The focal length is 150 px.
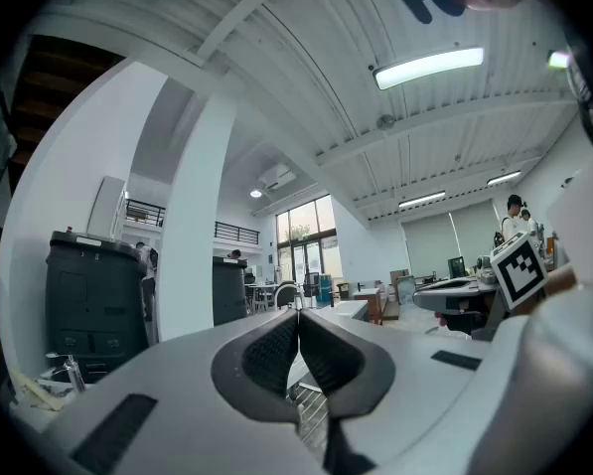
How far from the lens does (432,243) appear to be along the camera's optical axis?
391.0 cm

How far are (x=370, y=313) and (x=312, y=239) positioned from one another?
13.076 feet

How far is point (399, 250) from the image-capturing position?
438.0 cm

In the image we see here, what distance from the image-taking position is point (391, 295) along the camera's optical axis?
4.147m

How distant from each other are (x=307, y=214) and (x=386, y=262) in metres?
3.643

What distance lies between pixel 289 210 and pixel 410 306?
5957 millimetres

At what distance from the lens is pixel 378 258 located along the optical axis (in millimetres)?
4673

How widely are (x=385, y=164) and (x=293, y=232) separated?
4.713 metres

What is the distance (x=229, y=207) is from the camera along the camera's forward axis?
21.973 ft

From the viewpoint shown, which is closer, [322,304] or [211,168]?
[211,168]

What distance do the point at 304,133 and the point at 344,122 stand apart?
0.530 metres

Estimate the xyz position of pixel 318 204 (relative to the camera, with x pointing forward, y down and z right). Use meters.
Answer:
(6.228, -1.413, 0.929)

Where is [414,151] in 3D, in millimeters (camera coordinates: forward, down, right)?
(1924, -1436, 1991)

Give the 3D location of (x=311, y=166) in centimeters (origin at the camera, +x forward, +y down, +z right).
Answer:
(202.1, -102.1, 21.5)

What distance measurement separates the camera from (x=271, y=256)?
6.832 meters

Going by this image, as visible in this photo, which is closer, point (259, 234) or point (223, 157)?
point (223, 157)

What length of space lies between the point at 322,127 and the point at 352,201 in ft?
6.914

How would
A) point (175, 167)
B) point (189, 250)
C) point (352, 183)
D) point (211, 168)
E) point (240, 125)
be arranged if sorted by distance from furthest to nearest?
1. point (175, 167)
2. point (240, 125)
3. point (352, 183)
4. point (211, 168)
5. point (189, 250)

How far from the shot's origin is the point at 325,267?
5590 mm

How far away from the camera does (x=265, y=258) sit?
22.865 feet

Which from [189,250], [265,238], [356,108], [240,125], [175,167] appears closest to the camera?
[189,250]

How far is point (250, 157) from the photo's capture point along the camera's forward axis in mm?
5029

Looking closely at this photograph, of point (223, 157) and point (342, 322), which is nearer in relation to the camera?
point (342, 322)
